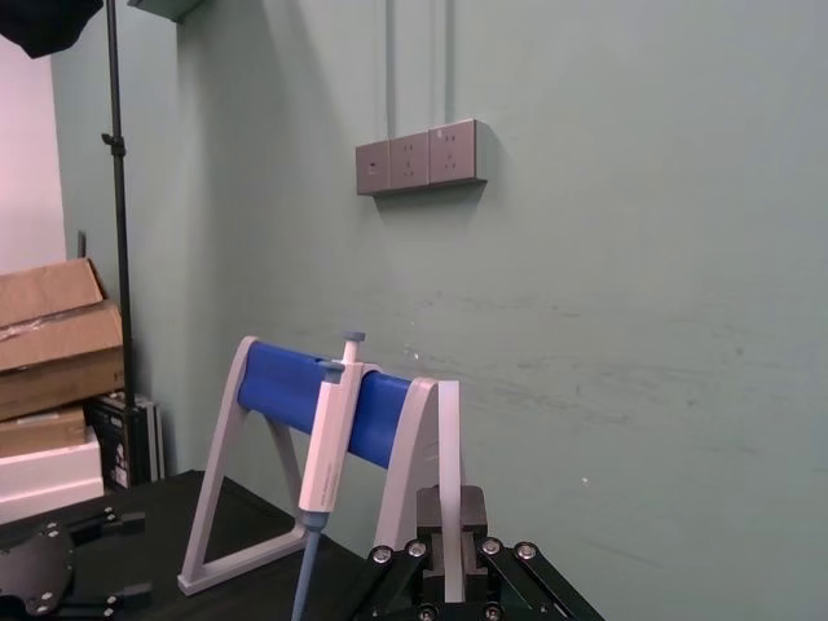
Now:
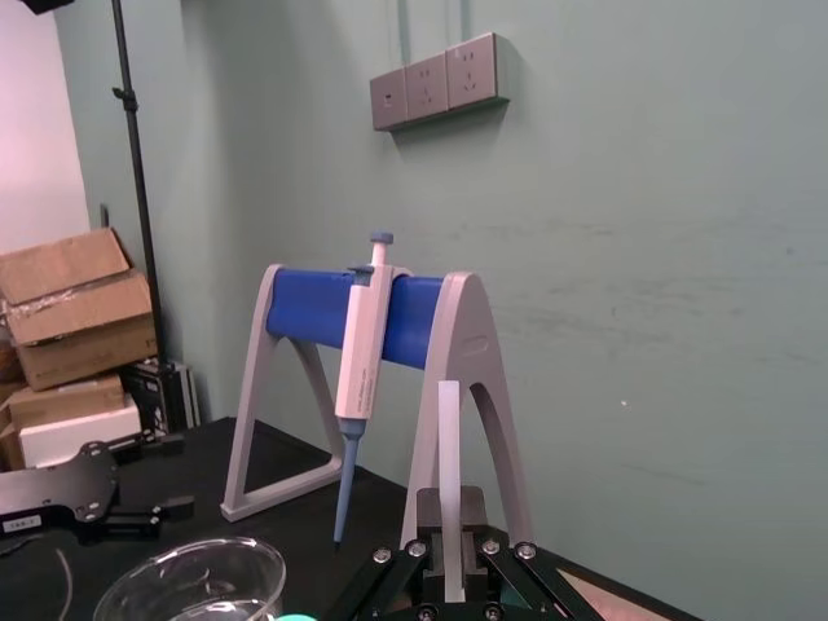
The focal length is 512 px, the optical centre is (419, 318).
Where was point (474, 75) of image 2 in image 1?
[454, 156]
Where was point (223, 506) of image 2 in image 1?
[180, 578]
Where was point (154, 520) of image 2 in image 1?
[108, 612]
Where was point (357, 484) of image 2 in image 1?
[320, 556]
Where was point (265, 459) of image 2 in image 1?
[228, 524]
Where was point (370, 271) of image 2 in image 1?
[341, 369]
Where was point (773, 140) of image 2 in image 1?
[725, 247]
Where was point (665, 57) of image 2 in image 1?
[631, 160]
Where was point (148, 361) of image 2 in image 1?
[114, 395]
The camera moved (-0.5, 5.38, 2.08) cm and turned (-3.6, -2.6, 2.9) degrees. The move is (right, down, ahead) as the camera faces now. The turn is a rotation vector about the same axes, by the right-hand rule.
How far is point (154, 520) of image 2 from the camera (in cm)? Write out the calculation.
Match in image 1: (108, 612)
Lens distortion: small
Without the rotation = (108, 612) rotated by (3.6, 2.6, -2.9) degrees = (162, 578)
Disparity in y = 578 − 520 = 58 px
Pixels from centre = 578 − 318 = 260 px
Depth = (focal length × move down − pixels from centre × move ahead) / disparity = (512 × 5.38 − 260 × 2.08) / 58 = (2754.56 − 540.8) / 58 = 2213.76 / 58 = 38.2 cm
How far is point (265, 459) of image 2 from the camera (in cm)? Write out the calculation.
Match in image 1: (228, 524)
Lens distortion: small
Without the rotation = (228, 524) rotated by (3.6, 2.6, -2.9) degrees = (267, 493)
Disparity in y = 493 − 459 = 34 px
Pixels from centre = 493 − 318 = 175 px
Depth = (focal length × move down − pixels from centre × move ahead) / disparity = (512 × 5.38 − 175 × 2.08) / 34 = (2754.56 − 364) / 34 = 2390.56 / 34 = 70.3 cm
